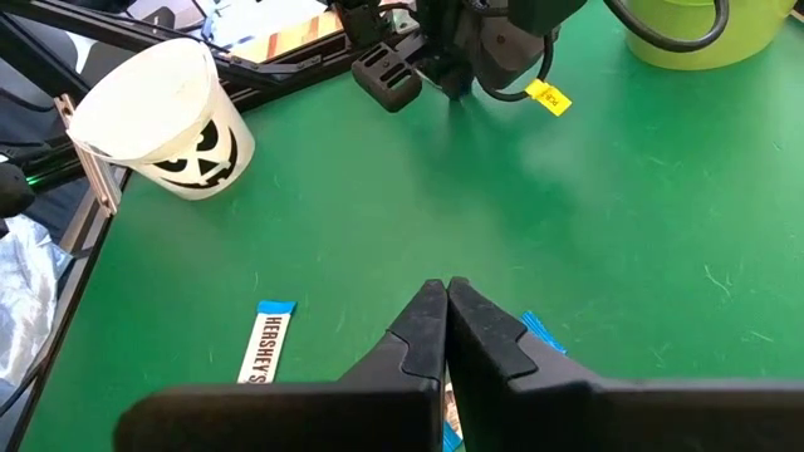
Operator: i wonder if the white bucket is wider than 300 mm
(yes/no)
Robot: No.
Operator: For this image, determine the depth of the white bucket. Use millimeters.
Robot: 398
